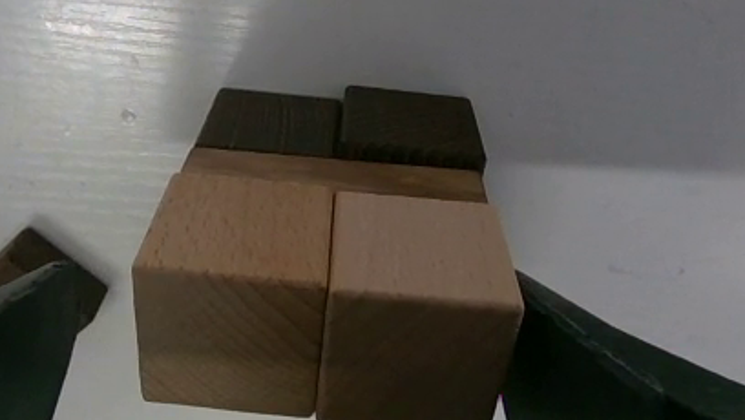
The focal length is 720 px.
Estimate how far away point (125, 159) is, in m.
0.185
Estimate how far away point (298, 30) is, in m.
0.163
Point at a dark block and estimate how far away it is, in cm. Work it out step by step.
Position in the image: (388, 125)
Endpoints: (342, 121), (478, 135)
Size in the image = √((478 − 342)² + (135 − 121)²) = 137 px
Real size ≈ 2.9 cm
Distance from the camera = focal length × real size ÷ size in the image = 720 × 2.9 ÷ 137 = 15.2 cm
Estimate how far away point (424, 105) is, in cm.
16.3
